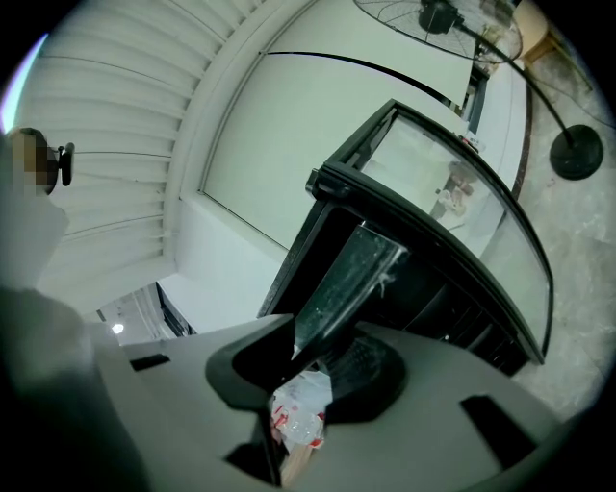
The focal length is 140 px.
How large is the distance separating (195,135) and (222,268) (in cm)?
140.3

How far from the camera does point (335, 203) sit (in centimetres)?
23.3

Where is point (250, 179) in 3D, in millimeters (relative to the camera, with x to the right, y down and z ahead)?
(-504, -570, 1192)

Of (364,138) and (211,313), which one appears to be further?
(211,313)

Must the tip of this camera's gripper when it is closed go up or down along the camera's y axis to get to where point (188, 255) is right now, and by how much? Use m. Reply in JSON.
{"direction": "down", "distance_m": 0.107}

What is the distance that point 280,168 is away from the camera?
3.547 feet

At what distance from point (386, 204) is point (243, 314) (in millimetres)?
1646

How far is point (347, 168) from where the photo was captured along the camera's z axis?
16.5cm

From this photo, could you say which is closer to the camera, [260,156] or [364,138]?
[364,138]

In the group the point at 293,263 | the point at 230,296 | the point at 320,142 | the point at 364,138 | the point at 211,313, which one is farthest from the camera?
the point at 211,313

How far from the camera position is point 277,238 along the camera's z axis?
124.0 centimetres

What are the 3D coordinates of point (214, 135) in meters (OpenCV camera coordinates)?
(-0.992, -1.155, 1.176)

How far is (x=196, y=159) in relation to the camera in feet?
3.947

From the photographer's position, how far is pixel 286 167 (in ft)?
3.492

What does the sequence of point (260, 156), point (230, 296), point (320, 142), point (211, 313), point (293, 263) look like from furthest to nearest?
point (211, 313) → point (230, 296) → point (260, 156) → point (320, 142) → point (293, 263)

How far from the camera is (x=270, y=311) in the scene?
326mm

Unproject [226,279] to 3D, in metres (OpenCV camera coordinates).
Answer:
(-0.799, 0.369, 1.312)

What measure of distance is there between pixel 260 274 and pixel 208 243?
68.2cm

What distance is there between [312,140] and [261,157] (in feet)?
1.515

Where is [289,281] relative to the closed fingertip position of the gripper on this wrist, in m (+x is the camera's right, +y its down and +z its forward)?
(-0.029, 0.028, 0.185)

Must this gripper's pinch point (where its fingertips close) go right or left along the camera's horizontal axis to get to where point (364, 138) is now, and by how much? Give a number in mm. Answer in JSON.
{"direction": "right", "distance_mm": 99}

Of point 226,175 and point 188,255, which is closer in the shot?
point 226,175

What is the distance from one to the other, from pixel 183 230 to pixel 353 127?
2.039 meters

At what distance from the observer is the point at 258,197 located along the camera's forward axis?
120.7 centimetres

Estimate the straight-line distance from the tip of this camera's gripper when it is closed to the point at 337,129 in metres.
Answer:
1.185

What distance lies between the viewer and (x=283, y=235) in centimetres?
121.5

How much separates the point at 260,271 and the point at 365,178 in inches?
43.69
